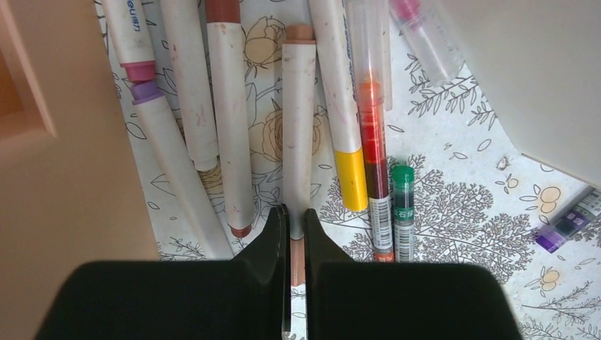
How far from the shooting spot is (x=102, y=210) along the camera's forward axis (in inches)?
4.31

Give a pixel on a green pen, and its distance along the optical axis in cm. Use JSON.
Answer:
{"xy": [403, 213], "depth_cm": 14.7}

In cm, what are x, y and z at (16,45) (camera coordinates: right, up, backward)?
(-7.4, 3.3, -7.8)

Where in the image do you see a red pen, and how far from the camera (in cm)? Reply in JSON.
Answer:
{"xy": [375, 163], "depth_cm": 13.7}

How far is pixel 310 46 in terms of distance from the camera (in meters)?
0.114

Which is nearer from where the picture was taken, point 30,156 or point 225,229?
point 30,156

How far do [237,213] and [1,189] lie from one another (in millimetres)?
82

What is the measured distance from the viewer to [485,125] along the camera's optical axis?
5.60 inches

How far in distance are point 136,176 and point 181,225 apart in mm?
32

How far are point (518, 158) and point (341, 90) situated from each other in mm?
99

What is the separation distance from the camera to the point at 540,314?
0.196 metres

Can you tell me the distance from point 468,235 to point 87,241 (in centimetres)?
17.6

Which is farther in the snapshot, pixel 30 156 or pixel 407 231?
pixel 407 231

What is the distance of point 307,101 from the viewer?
0.401ft

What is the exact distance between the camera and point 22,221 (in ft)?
0.244

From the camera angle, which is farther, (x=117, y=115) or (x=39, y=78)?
(x=117, y=115)

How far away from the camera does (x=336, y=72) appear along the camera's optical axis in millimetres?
121

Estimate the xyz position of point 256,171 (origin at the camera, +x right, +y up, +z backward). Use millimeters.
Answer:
(-21, 1, -143)

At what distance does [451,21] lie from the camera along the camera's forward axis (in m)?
0.116
